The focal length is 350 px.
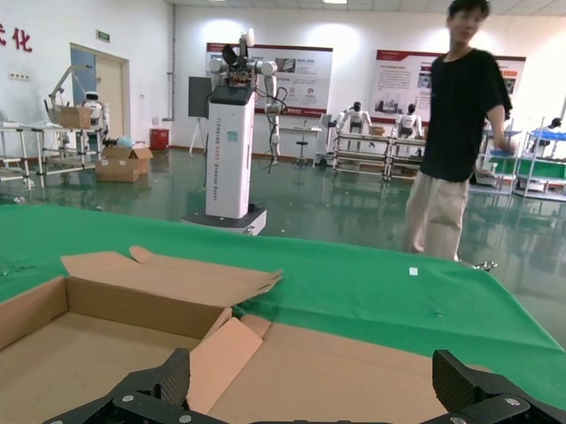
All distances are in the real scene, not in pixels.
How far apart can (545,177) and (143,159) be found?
601.2 cm

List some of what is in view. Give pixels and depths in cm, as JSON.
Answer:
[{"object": "person", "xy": [464, 132], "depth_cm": 176.5}]

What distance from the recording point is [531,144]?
5.292m

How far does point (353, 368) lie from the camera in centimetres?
40.7

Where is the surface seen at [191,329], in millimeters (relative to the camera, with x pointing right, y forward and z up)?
(-122, 452, -151)

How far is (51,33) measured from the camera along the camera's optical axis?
4.838m

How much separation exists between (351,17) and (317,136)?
2144 mm

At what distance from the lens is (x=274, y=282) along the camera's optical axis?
0.536 m

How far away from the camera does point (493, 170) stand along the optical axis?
5547 millimetres

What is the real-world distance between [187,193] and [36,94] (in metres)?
2.715

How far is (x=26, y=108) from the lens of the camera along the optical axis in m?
4.731

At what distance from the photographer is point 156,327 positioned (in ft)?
1.518

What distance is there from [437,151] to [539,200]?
4523 millimetres

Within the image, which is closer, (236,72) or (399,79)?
(236,72)

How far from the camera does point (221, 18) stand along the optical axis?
255.75 inches

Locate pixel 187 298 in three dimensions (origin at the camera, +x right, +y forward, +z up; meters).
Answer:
(-0.128, 0.456, -0.111)

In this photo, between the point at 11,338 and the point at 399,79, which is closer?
the point at 11,338

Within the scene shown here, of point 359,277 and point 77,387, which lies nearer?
point 77,387
